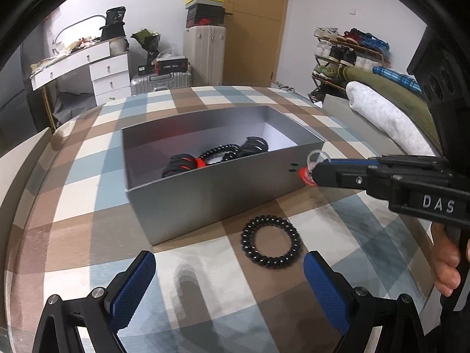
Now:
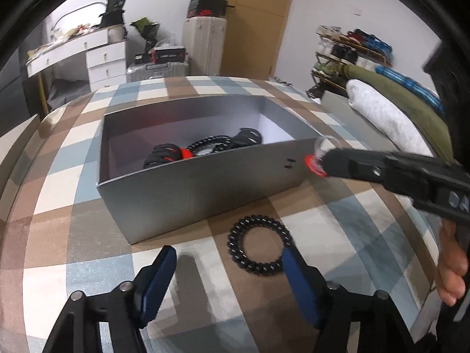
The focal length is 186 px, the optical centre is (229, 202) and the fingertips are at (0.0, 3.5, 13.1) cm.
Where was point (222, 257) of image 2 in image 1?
[236, 253]
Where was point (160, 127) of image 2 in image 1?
[173, 139]
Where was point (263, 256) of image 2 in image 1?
[273, 251]
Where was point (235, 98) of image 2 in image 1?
[241, 109]
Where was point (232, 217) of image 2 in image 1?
[244, 218]
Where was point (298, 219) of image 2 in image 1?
[304, 218]
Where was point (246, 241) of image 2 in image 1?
[257, 238]
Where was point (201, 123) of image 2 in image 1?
[211, 133]
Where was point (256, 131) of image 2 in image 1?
[262, 139]
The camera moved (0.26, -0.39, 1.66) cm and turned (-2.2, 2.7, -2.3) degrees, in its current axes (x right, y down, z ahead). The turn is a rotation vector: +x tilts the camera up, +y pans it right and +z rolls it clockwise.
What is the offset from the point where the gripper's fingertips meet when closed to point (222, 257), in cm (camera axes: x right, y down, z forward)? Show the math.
Same point in image 1: (236, 253)
Lens distortion: too large to triangulate
Depth: about 13.2 cm
Right of the camera = (x - centre x) * depth / focal length = (222 - 229) * 13.2 / 186 = -0.5 cm
Down from the camera = (y - centre y) * depth / focal length = (257 - 202) * 13.2 / 186 = 3.9 cm
Offset = (right, down, depth) - fingertips = (-0.5, 3.9, 13.2) - (0.0, 3.5, 13.1) = (-0.5, 0.4, 0.1) cm
Between the fingers? yes
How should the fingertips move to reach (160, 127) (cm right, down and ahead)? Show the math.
Same point in image 1: (173, 139)
Lens distortion: too large to triangulate
Depth: about 16.5 cm
Right of the camera: about -6.8 cm
Down from the camera: about -7.4 cm
Offset = (right, down, depth) - fingertips = (-6.8, -7.4, 16.5) - (0.0, 3.5, 13.1) = (-6.8, -10.9, 3.4) cm
Between the fingers? no
